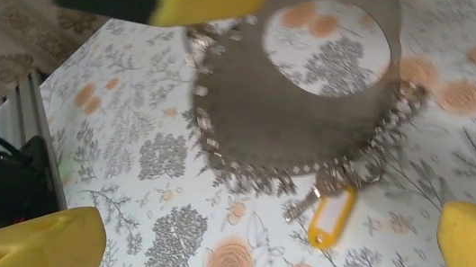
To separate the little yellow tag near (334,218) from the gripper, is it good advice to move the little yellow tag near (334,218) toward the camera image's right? Yes.
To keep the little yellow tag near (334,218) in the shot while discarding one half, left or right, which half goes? Left.
